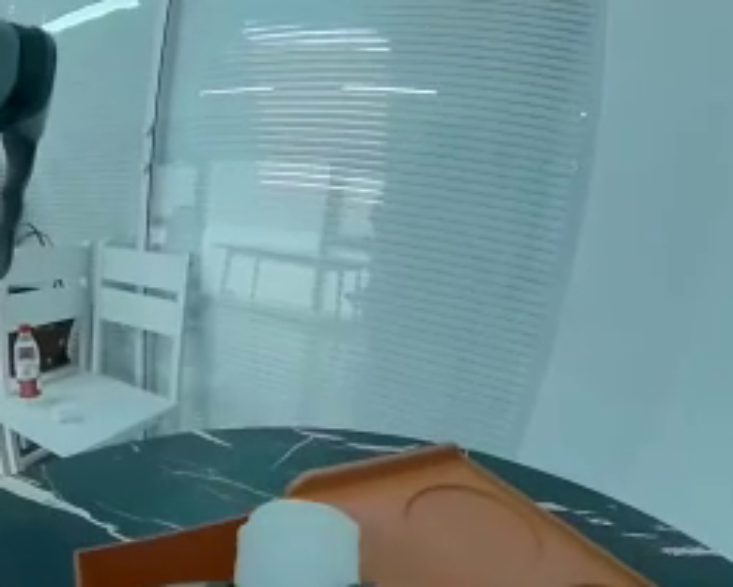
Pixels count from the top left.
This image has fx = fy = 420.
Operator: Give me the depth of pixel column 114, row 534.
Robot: I'd say 0.232 m.
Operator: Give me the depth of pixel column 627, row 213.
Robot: I'd say 0.867 m.
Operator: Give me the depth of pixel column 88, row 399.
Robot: I'd say 1.021 m.
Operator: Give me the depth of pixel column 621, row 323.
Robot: I'd say 0.890 m.
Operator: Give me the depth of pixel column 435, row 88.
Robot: I'd say 0.942 m.
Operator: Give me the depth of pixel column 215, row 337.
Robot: I'd say 1.149 m.
